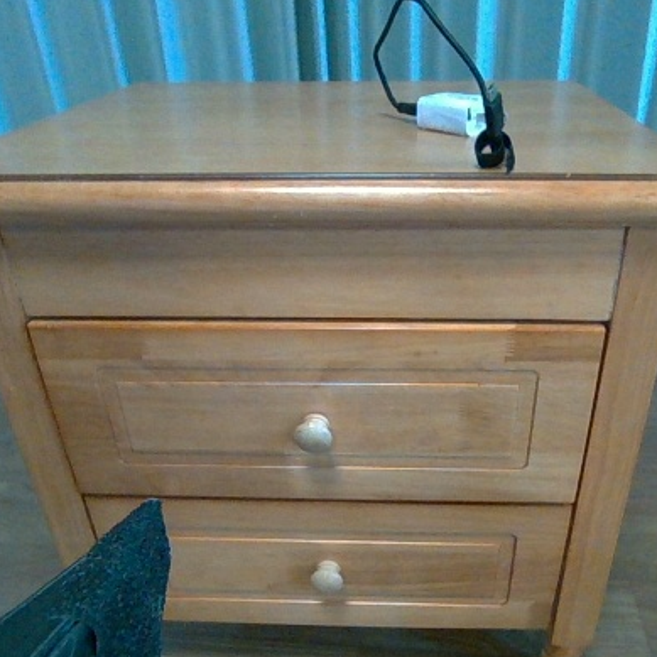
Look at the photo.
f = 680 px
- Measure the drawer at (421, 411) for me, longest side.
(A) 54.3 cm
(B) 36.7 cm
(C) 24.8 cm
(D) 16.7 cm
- (B) 36.7 cm
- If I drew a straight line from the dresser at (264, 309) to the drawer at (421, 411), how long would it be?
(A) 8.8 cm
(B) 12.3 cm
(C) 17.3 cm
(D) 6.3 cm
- (B) 12.3 cm
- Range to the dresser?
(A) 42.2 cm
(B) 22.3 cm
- (A) 42.2 cm
